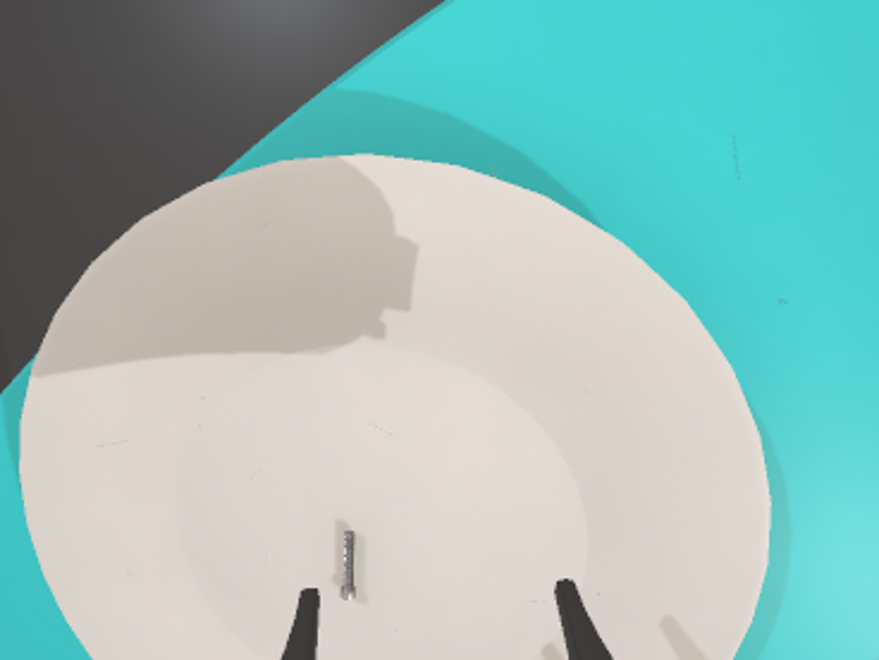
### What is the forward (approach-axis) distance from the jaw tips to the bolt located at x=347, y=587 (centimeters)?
4.1 cm forward.

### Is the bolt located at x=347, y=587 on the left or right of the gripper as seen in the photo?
For the bolt located at x=347, y=587, it's left.

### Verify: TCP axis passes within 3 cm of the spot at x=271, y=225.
No.

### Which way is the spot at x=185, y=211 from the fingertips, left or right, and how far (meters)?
Roughly 0.054 m to the left.

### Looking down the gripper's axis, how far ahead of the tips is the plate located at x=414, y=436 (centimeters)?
Roughly 5.4 cm.

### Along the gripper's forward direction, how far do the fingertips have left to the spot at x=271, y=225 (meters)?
Something like 0.061 m.

